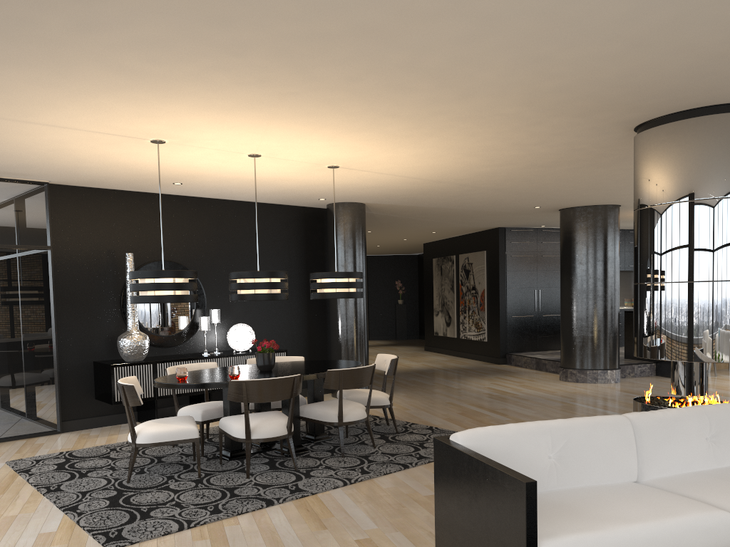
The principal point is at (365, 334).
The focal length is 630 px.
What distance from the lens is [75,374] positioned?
23.1ft

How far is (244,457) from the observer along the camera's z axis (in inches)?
221

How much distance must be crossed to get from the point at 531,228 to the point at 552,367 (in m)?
3.10

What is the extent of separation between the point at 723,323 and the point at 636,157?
4.87 feet

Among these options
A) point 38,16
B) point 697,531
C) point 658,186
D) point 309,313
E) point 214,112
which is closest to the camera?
point 697,531

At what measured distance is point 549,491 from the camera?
3002 millimetres

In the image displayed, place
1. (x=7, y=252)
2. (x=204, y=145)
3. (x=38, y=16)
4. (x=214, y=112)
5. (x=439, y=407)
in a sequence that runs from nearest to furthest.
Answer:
(x=38, y=16) < (x=214, y=112) < (x=204, y=145) < (x=7, y=252) < (x=439, y=407)

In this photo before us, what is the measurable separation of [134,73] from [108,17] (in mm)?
720

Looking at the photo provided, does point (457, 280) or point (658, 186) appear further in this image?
point (457, 280)

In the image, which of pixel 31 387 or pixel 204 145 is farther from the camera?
pixel 31 387

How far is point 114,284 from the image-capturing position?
7.29 meters

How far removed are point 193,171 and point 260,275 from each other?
1638mm

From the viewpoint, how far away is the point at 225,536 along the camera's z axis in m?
3.81

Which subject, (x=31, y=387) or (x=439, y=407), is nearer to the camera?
(x=31, y=387)

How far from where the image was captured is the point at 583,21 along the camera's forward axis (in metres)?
3.04

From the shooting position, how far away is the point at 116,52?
328 cm

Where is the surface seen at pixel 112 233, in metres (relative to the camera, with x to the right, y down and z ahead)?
(-2.92, -1.16, 7.26)

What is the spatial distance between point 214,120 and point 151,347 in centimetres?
380

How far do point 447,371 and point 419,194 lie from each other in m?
4.40

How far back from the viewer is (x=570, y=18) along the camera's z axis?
3.00m

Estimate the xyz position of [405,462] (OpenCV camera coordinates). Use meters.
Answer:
(0.35, 1.09, 5.34)

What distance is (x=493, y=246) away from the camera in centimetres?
1264

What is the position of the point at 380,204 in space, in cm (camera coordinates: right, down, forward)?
(22, -184, 893)
